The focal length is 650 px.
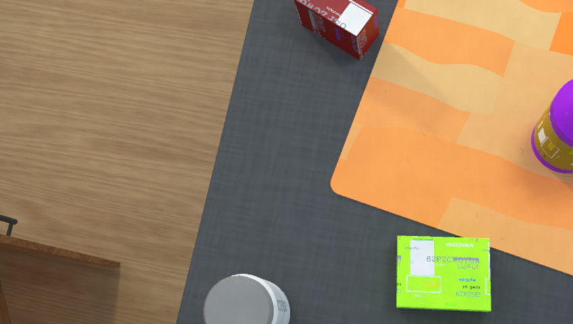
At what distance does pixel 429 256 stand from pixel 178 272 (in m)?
1.094

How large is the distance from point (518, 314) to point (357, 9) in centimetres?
34.6

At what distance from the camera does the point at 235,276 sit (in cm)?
59.4

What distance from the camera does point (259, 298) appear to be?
23.00 inches

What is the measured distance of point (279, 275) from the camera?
26.86 inches

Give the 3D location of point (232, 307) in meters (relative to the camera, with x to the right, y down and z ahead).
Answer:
(-0.048, 0.131, 0.586)

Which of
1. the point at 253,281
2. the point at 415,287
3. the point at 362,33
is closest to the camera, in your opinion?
the point at 253,281

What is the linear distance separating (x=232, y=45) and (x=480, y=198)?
3.943ft

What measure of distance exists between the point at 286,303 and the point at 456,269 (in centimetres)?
17.0

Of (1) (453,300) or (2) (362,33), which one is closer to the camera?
(1) (453,300)

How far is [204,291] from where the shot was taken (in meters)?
0.691

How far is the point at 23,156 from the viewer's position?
178.1cm

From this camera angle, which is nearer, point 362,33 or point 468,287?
point 468,287

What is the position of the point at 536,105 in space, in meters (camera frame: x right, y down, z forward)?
(0.262, -0.059, 0.680)

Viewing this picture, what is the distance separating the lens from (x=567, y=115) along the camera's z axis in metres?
0.563

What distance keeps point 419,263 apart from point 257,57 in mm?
297

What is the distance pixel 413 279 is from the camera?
629mm

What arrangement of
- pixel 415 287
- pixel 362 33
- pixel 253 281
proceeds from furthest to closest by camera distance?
1. pixel 362 33
2. pixel 415 287
3. pixel 253 281

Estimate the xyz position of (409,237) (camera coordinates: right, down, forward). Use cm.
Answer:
(12.1, 7.4, 64.0)

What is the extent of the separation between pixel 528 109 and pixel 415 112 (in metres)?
0.116

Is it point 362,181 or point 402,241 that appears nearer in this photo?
point 402,241

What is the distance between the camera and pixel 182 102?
5.720ft

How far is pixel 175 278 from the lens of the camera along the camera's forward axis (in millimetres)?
1627
